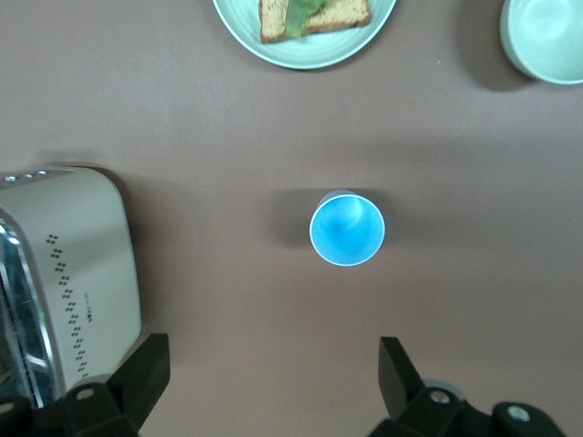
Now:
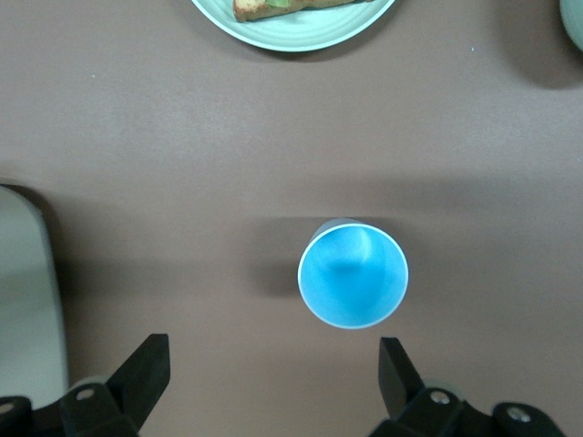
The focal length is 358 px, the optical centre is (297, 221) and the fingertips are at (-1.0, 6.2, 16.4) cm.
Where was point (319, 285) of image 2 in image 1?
[325, 238]
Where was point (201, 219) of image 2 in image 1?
[236, 191]
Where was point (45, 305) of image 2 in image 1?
[123, 256]
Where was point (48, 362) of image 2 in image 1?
[127, 297]
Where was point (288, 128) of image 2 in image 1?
[300, 123]
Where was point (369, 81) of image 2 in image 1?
[361, 87]
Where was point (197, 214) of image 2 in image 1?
[232, 188]
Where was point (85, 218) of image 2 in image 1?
[149, 191]
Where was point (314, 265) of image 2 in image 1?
[320, 224]
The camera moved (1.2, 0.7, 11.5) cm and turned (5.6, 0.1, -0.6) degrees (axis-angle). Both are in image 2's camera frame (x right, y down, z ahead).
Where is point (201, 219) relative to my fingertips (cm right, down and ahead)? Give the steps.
Same point in image 1: (236, 191)
Lens distortion: small
Without the rotation = (236, 191) rotated by (-5.6, -0.1, 0.6) degrees = (236, 225)
Disparity in x = 236 - 201 = 35 px
Pixels from centre = 236 - 297 = -61 px
Depth = (focal length × move right - pixels from centre × move ahead) / disparity = (358 × 1.2 - (-61) × 11.5) / 35 = (429.6 - (-701.5)) / 35 = 1131.1 / 35 = 32.3 cm
Right of the camera = (x - centre x) × depth / focal length = (201 - 297) × 32.3 / 358 = -8.7 cm
Down from the camera = (y - centre y) × depth / focal length = (219 - 221) × 32.3 / 358 = -0.2 cm
Offset = (right, down, depth) - fingertips = (-8.7, -0.2, 32.3) - (-1.0, 6.2, 16.4) = (-7.7, -6.4, 15.9) cm
Between the fingers? no
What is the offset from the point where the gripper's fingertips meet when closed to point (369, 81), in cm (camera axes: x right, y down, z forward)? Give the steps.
Same point in image 1: (361, 87)
Lens distortion: small
Without the rotation = (361, 87) rotated by (-5.6, -0.1, 0.6) degrees = (360, 126)
Disparity in y = 126 - 81 = 45 px
Pixels from centre = 126 - 221 = -95 px
Depth = (focal length × move down - pixels from centre × move ahead) / disparity = (358 × 0.7 - (-95) × 11.5) / 45 = (250.6 - (-1092.5)) / 45 = 1343.1 / 45 = 29.8 cm
Right of the camera = (x - centre x) × depth / focal length = (369 - 297) × 29.8 / 358 = 6.0 cm
Down from the camera = (y - centre y) × depth / focal length = (81 - 221) × 29.8 / 358 = -11.7 cm
Offset = (right, down, depth) - fingertips = (6.0, -11.7, 29.8) - (-1.0, 6.2, 16.4) = (7.0, -17.9, 13.4) cm
Between the fingers? no
